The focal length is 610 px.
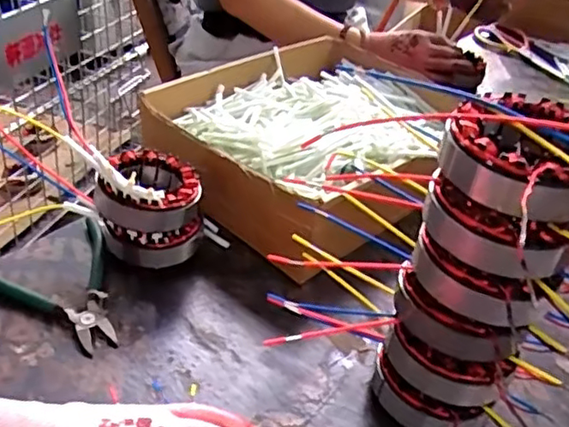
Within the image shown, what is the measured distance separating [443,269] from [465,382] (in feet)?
0.281

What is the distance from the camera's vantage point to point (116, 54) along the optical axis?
1.392 meters

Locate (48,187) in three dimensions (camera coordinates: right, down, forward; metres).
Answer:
(-0.485, -0.054, 1.243)

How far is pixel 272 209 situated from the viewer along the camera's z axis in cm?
51.9

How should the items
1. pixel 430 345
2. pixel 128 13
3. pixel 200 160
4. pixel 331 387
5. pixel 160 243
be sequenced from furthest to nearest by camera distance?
pixel 128 13 → pixel 200 160 → pixel 160 243 → pixel 331 387 → pixel 430 345

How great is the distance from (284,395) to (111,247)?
0.709 ft

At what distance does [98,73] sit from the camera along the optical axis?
1333 millimetres

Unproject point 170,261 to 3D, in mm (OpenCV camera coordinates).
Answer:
(-99, 42, 529)

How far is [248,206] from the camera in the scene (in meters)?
0.552

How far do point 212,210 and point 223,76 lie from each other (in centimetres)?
17.2

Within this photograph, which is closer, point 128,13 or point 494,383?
point 494,383

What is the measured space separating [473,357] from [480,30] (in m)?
0.891

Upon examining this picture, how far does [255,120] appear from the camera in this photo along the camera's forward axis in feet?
2.018

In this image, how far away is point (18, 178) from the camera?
123.4 cm

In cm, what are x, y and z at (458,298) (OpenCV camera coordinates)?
(10.3, 5.1, 37.0)

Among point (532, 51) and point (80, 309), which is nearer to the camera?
point (80, 309)

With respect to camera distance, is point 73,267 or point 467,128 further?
point 73,267

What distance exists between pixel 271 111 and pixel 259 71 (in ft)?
0.324

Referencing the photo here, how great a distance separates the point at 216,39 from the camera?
1085 millimetres

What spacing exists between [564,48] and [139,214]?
0.916m

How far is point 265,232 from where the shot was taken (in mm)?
552

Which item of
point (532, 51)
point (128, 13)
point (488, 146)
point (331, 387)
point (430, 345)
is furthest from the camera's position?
point (128, 13)

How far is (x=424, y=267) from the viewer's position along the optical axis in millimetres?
384
